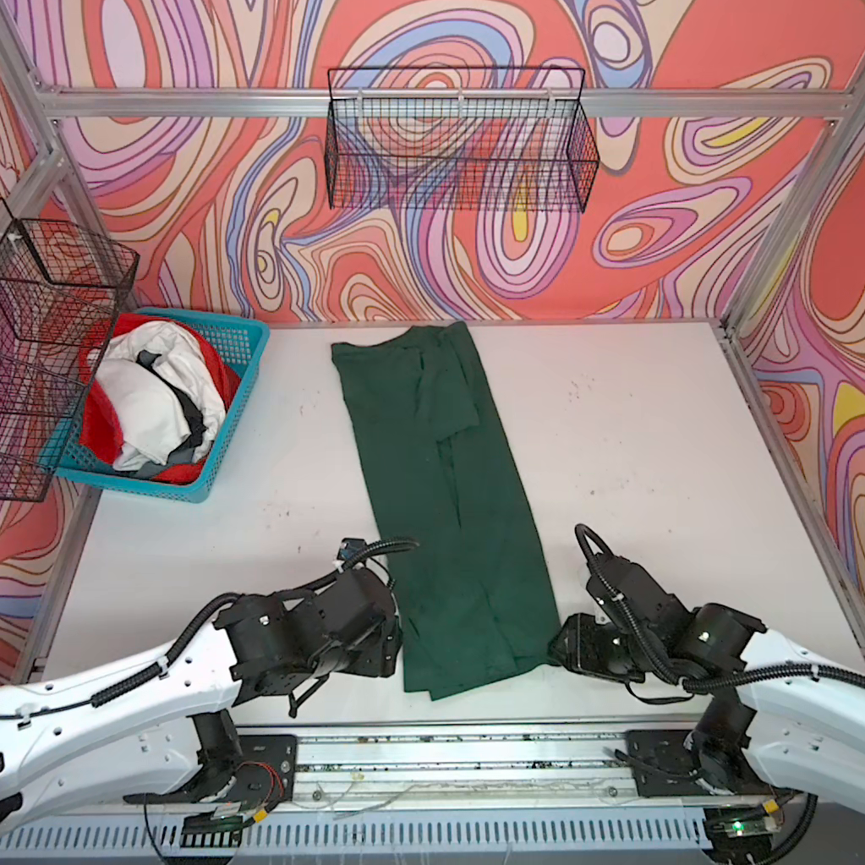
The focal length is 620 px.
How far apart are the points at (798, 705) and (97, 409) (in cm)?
96.5
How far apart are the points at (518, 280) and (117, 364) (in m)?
0.736
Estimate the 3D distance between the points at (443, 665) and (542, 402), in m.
0.500
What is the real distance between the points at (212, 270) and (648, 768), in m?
1.052
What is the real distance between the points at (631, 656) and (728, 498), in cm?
42.9
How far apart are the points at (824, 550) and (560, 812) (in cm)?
59.4
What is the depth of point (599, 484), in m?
1.006
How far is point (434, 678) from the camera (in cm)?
80.8
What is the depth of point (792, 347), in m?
1.108
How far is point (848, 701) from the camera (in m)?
0.509
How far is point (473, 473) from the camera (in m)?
1.015
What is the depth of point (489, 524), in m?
0.953
